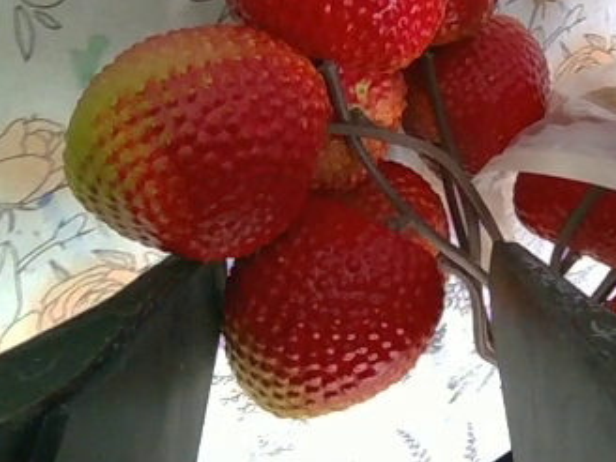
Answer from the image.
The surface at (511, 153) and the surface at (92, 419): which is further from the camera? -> the surface at (511, 153)
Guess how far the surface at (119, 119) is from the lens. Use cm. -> 11.9 cm
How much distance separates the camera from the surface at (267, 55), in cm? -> 12.5 cm
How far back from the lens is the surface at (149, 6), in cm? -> 16.2 cm
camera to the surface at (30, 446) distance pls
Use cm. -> 7.1 cm
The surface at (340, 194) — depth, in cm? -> 14.8 cm
